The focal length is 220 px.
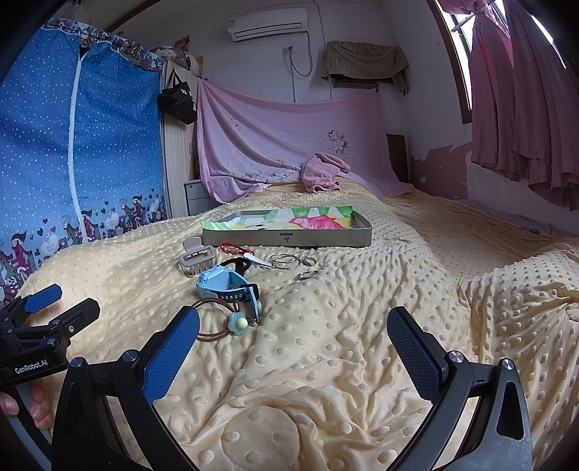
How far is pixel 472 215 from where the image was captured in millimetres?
773

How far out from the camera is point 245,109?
1.722 metres

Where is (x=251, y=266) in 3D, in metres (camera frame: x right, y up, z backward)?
(-0.065, -0.037, -0.360)

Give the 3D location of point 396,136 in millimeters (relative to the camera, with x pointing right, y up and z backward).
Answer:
(960, 977, -1691)

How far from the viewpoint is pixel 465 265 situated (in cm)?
40.5

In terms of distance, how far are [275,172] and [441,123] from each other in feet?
4.246

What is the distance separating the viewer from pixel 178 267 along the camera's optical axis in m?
0.337

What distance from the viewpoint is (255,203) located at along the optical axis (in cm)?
103.6

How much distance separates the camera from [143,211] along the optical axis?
1.044m

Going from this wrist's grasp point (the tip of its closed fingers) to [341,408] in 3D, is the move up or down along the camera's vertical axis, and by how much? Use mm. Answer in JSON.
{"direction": "down", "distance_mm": 69}

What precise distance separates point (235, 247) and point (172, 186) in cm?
135.7

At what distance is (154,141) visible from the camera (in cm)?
110.9

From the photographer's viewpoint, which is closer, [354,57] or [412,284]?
[412,284]

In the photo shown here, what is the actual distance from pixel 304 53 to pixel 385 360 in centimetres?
239.8

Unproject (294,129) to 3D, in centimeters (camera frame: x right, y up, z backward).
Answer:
(2.5, 100.5, -176.4)

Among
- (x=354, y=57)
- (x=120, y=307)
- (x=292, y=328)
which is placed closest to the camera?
(x=292, y=328)

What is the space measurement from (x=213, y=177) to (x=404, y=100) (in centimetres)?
184.9

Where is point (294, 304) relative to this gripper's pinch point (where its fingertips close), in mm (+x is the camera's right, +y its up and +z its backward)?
(2, -29, -110)

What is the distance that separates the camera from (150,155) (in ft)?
3.559

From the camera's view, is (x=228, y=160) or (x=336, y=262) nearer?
(x=336, y=262)

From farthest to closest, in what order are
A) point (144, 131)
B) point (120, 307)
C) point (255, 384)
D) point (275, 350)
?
point (144, 131) > point (120, 307) > point (275, 350) > point (255, 384)

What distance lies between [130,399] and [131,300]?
0.288m

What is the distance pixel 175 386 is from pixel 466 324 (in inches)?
12.11

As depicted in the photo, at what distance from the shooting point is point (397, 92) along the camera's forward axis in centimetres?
156.7

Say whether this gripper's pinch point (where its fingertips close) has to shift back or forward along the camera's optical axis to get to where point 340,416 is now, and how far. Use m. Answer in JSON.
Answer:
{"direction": "back", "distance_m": 0.023}

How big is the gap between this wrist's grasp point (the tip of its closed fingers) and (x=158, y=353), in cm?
8.2

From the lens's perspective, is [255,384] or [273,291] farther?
[273,291]
